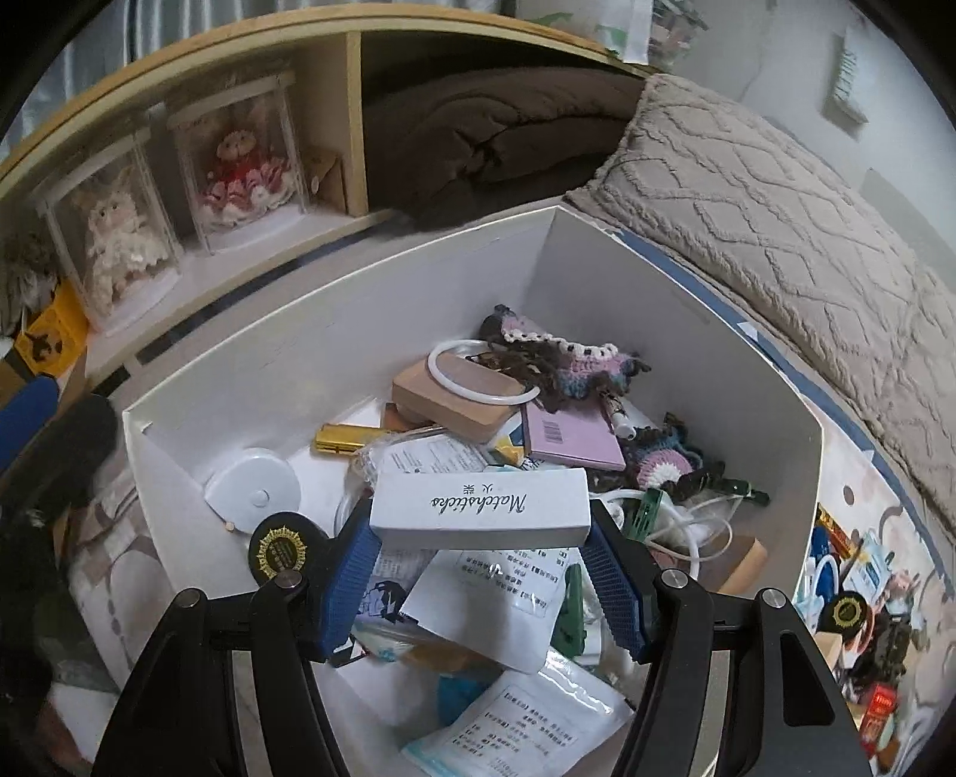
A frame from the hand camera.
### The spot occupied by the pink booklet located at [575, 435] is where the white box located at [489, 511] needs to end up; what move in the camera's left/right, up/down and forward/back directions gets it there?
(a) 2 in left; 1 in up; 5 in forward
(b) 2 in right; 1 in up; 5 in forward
(b) 2 in right; 1 in up; 5 in forward

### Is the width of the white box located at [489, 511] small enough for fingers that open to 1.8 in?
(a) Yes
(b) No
(a) Yes

